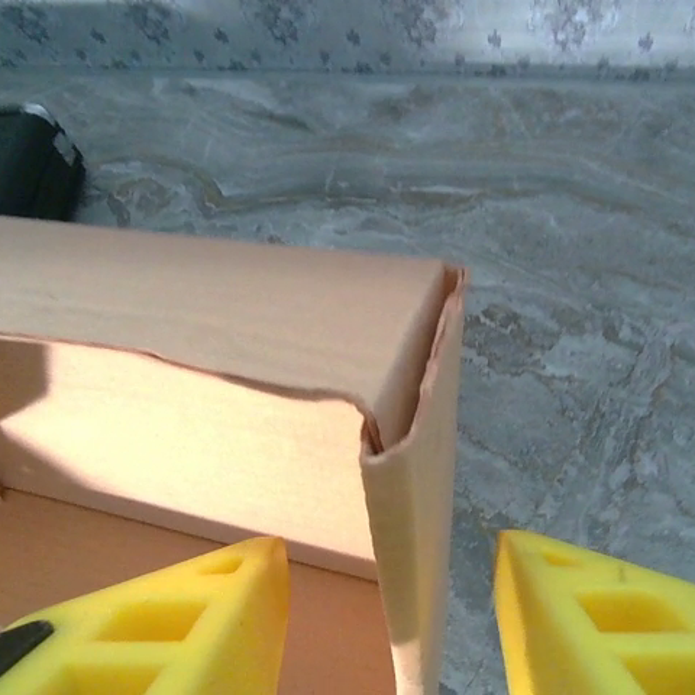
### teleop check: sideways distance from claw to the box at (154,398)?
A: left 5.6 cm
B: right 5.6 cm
A

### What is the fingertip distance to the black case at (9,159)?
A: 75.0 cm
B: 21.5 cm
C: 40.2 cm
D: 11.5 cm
C

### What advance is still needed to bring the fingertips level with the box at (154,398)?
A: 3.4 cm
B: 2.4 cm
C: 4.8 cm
C

